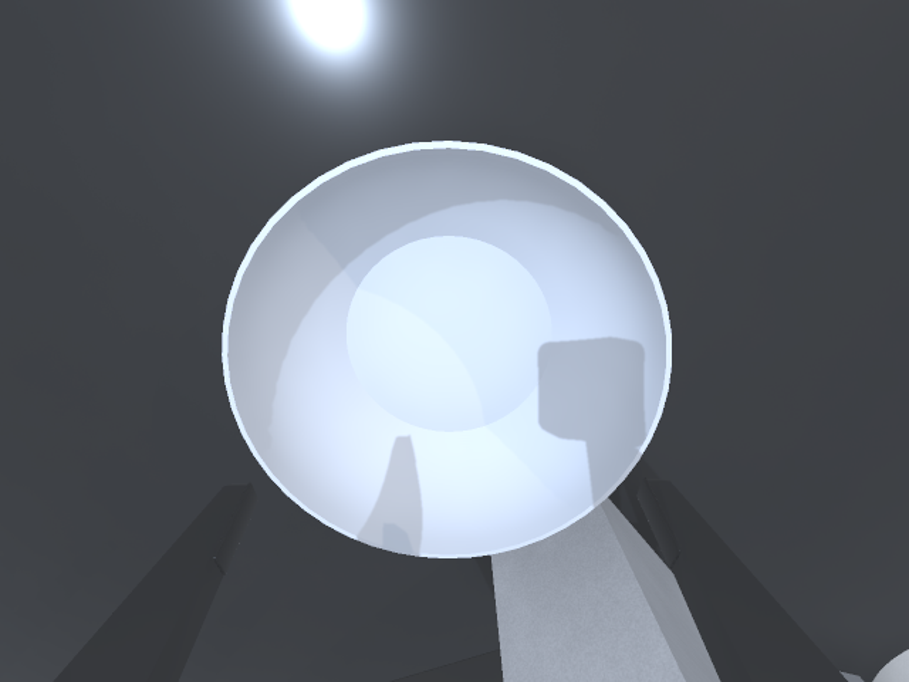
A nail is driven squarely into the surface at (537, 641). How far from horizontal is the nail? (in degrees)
0
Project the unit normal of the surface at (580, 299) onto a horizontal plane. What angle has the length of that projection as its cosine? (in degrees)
45
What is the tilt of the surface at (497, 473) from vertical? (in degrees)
38
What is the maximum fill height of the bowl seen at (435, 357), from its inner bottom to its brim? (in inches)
1.9
